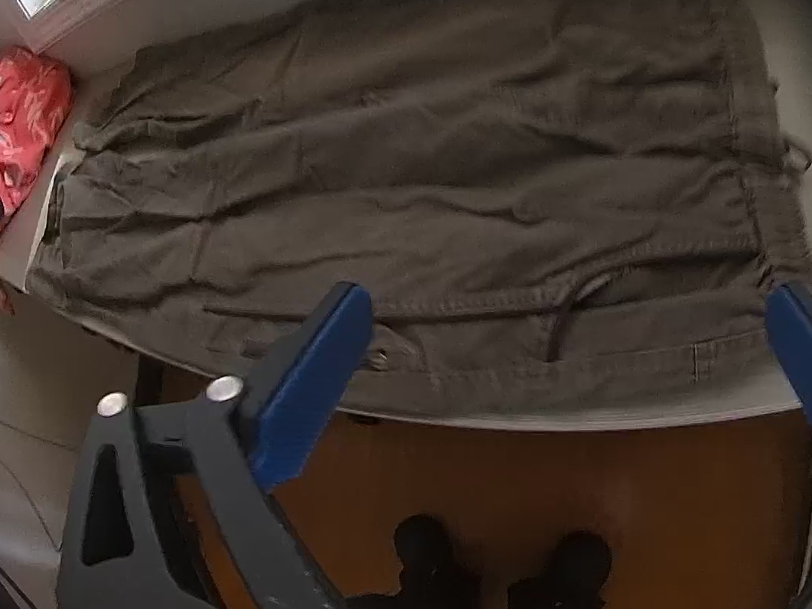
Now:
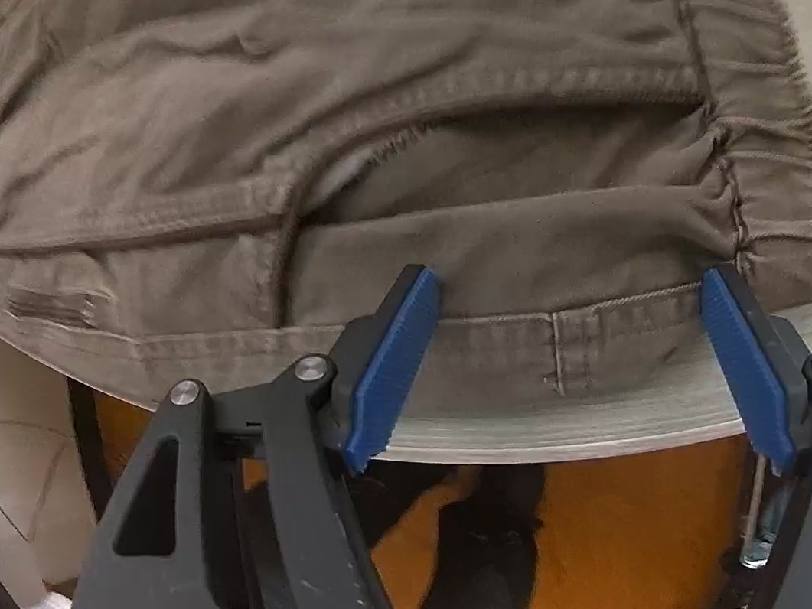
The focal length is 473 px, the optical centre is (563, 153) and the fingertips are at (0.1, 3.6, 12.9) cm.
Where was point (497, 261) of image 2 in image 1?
[667, 322]
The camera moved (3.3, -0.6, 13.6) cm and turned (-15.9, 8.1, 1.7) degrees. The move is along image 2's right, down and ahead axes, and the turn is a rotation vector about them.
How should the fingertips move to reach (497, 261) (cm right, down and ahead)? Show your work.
Match in image 1: (667, 322)
Lens distortion: too large to triangulate
Depth by eye ~ 10.7 cm
Right of the camera = (x - centre x) * depth / focal length = (497 - 563) * 10.7 / 473 = -1.5 cm
Down from the camera = (y - centre y) * depth / focal length = (261 - 153) * 10.7 / 473 = 2.4 cm
From the fingertips = (right, down, depth) - fingertips = (-1.5, 2.4, 10.7) - (0.1, 3.6, 12.9) = (-1.6, -1.2, -2.2) cm
Would the fingertips close on that exact spot? maybe
